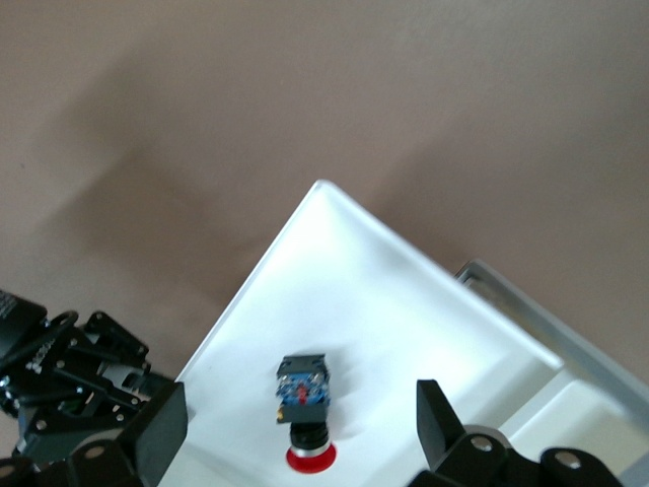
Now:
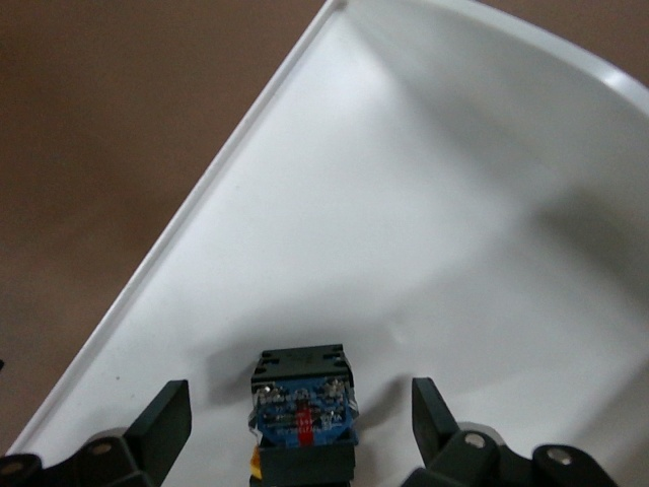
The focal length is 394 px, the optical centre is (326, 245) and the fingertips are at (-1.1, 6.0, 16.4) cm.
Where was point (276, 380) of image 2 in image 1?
[289, 373]
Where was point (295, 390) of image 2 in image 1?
[297, 378]
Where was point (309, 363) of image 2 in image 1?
[305, 365]
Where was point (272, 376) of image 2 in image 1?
[287, 371]
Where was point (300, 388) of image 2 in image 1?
[300, 377]
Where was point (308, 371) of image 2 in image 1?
[304, 370]
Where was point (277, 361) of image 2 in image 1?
[290, 363]
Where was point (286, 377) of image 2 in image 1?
[293, 372]
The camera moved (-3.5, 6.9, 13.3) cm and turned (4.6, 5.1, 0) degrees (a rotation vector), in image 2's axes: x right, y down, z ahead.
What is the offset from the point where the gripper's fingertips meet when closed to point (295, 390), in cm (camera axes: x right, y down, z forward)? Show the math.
Same point in image 1: (297, 378)
Lens distortion: small
Corrected for the turn = (297, 378) rotated by (-4.6, -5.1, 0) degrees = (260, 416)
Shift in x = 260 - 295 = -35 px
Pixels from centre = 260 - 326 = -66 px
Depth = (focal length * move right - pixels from centre * move ahead) / shift = (394 * (-3.5) - (-66) * 13.3) / (-35) = (-1379 - (-877.8)) / (-35) = -501.2 / (-35) = 14.3 cm
Right of the camera = (x - centre x) * depth / focal length = (295 - 326) * 14.3 / 394 = -1.1 cm
Down from the camera = (y - centre y) * depth / focal length = (390 - 245) * 14.3 / 394 = 5.3 cm
From the fingertips = (right, down, depth) - fingertips = (-1.1, 5.3, 14.3) - (-1.1, 6.0, 16.4) = (0.0, -0.7, -2.1) cm
Would closing now pinch that exact spot? yes
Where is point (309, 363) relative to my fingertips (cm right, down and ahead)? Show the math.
Same point in image 1: (305, 365)
Lens distortion: small
Corrected for the turn = (305, 365) rotated by (-4.6, -5.1, 0) degrees = (268, 402)
Shift in x = 268 - 309 = -41 px
Pixels from centre = 268 - 326 = -58 px
Depth = (focal length * move right - pixels from centre * move ahead) / shift = (394 * (-3.5) - (-58) * 13.3) / (-41) = (-1379 - (-771.4)) / (-41) = -607.6 / (-41) = 14.8 cm
Right of the camera = (x - centre x) * depth / focal length = (309 - 326) * 14.8 / 394 = -0.6 cm
Down from the camera = (y - centre y) * depth / focal length = (363 - 245) * 14.8 / 394 = 4.4 cm
From the fingertips = (right, down, depth) - fingertips = (-0.6, 4.4, 14.8) - (-1.1, 6.0, 16.4) = (0.5, -1.6, -1.6) cm
Would closing now pinch that exact spot? maybe
